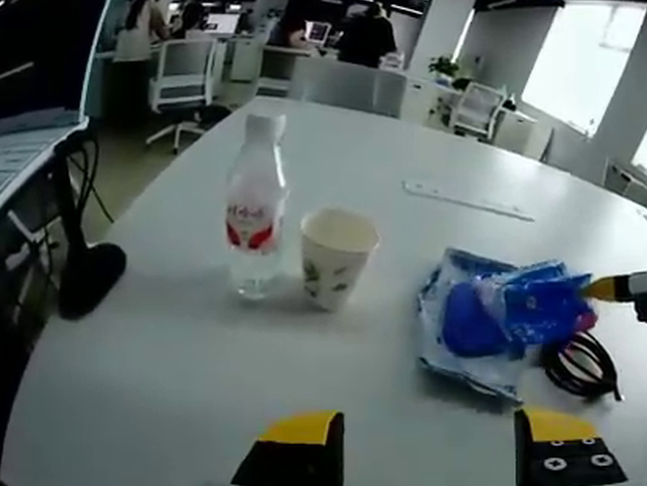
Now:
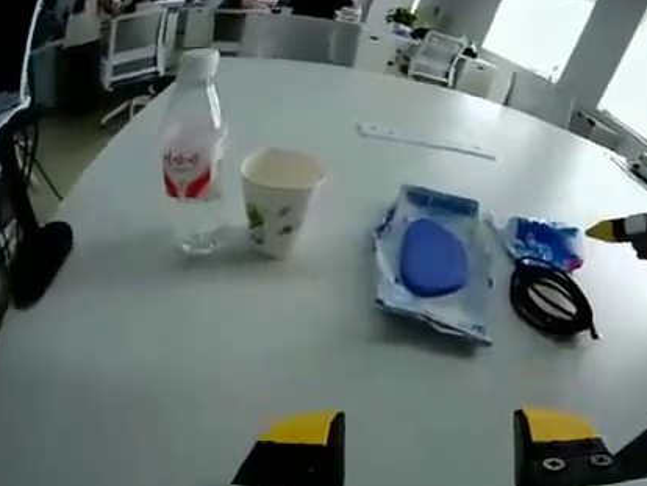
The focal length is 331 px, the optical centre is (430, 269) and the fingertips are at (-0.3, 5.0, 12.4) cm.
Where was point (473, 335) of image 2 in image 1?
[505, 394]
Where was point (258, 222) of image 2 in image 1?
[314, 277]
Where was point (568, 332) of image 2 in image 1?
[593, 394]
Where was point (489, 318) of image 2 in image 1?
[521, 379]
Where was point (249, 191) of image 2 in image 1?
[307, 248]
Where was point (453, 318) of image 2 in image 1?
[489, 378]
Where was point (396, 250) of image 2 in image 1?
[439, 311]
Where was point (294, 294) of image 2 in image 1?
[342, 347]
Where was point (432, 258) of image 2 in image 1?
[471, 320]
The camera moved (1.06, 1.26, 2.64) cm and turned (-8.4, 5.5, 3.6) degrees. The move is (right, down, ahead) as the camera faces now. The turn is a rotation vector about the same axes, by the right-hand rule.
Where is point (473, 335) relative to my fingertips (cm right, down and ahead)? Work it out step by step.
In image 1: (505, 394)
Lens distortion: small
With the camera's turn undone = (505, 394) rotated by (8.4, -5.5, -3.6) degrees = (476, 336)
Shift in x = 476 - 473 = 3 px, too small to triangulate
Depth ≈ 26.8 cm
Right of the camera = (x - centre x) · depth / focal length = (473 - 430) · 26.8 / 331 = 3.5 cm
Down from the camera = (y - centre y) · depth / focal length = (335 - 269) · 26.8 / 331 = 5.3 cm
Offset = (right, down, depth) - fingertips = (3.5, 5.3, 26.8) - (-0.3, 5.0, 12.4) = (3.8, 0.3, 14.4) cm
Between the fingers? no
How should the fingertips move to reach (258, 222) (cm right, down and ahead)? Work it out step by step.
In image 1: (314, 277)
Lens distortion: too large to triangulate
Depth ≈ 24.5 cm
Right of the camera ≈ -14.2 cm
Down from the camera ≈ -3.9 cm
Offset = (right, down, depth) - fingertips = (-14.2, -3.9, 24.5) - (-0.3, 5.0, 12.4) = (-13.9, -8.9, 12.1) cm
Between the fingers? no
